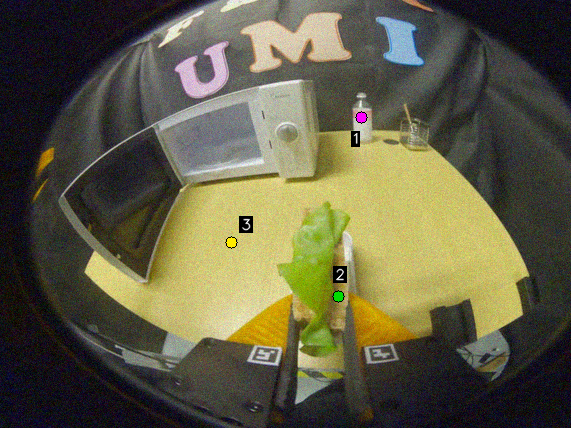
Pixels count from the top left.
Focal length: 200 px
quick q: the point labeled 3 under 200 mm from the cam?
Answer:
No
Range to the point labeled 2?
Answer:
About 111 mm
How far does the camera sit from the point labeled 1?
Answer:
About 496 mm
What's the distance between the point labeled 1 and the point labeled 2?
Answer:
About 594 mm
